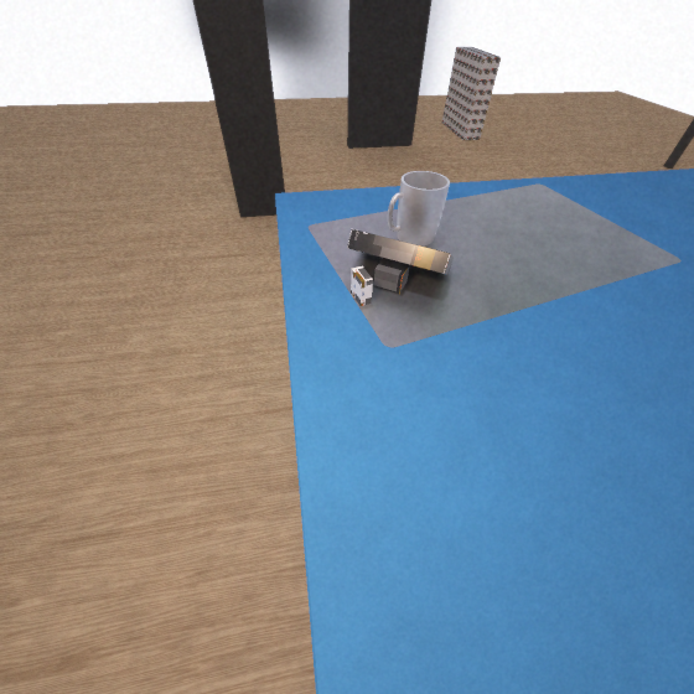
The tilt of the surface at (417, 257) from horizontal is 56°.
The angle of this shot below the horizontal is 47°.
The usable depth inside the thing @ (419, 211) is 11.2 cm.
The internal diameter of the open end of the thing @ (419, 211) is 8.1 cm.
